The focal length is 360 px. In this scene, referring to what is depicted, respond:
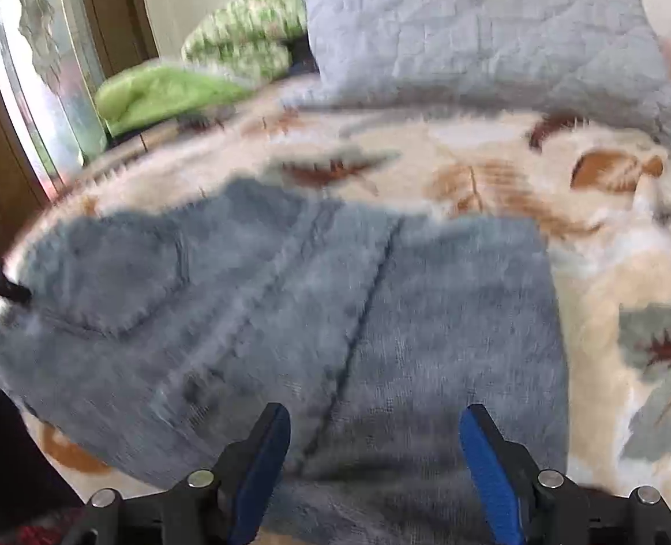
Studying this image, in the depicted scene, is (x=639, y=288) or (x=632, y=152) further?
(x=632, y=152)

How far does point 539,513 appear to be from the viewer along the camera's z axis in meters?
0.06

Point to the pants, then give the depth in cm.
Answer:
(307, 323), 16.5 cm

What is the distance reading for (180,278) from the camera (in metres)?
0.23

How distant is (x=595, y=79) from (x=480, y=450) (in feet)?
1.72

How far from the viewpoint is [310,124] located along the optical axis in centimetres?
48.2

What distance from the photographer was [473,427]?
3.66 inches

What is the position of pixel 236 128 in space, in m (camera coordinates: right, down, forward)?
(-0.163, -0.236, 0.531)

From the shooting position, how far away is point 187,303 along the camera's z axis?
0.21 m

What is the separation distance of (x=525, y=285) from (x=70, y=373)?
27.2cm

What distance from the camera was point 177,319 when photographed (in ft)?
0.65

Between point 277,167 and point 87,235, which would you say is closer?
point 87,235

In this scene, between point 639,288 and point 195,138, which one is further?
point 195,138

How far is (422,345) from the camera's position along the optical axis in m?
0.15

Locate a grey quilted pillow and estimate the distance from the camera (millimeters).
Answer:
(481,34), 398 millimeters

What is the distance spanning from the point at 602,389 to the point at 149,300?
0.28 metres

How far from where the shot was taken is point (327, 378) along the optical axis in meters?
0.14

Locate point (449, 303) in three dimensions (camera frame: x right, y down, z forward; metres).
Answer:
(0.053, 0.014, 0.161)

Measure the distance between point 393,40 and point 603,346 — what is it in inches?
19.58
